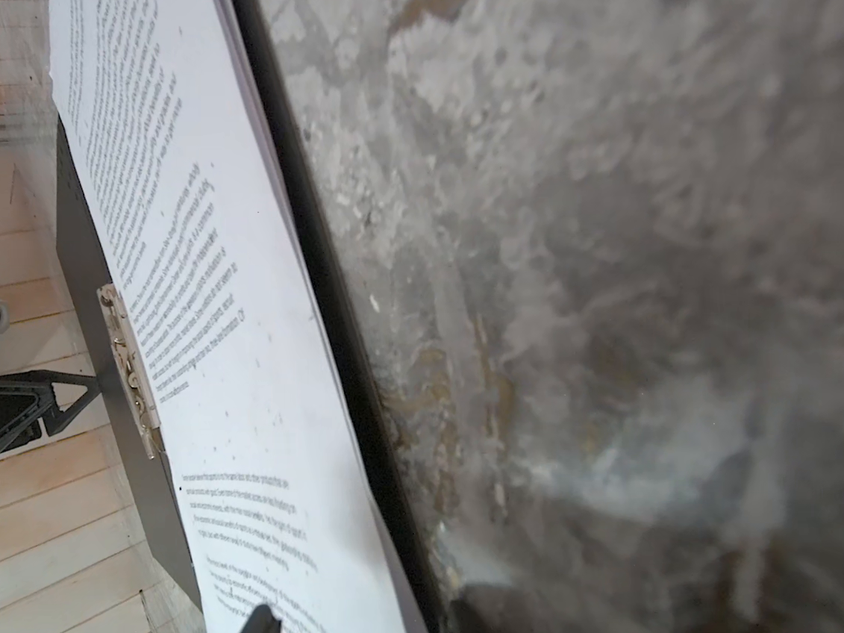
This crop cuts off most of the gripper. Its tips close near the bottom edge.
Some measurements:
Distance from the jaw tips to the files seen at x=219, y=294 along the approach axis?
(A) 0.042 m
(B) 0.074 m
B
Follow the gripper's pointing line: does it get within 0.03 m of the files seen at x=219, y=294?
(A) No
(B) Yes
A
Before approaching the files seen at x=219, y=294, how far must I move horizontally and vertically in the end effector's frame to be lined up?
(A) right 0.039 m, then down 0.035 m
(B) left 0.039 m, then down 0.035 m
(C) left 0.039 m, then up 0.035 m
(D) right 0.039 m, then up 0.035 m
C
